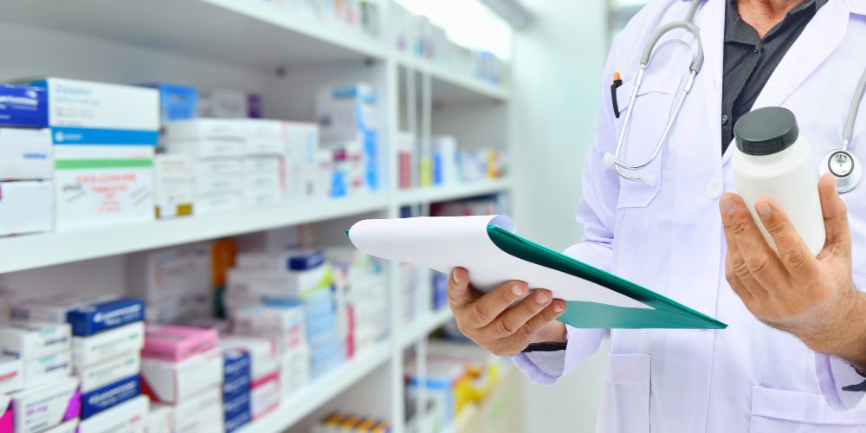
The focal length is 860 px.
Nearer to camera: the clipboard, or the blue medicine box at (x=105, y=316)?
The clipboard.
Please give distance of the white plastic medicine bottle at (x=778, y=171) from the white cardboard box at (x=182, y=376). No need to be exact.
69 cm.
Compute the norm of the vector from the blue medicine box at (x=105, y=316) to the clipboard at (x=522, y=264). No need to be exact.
48 cm.
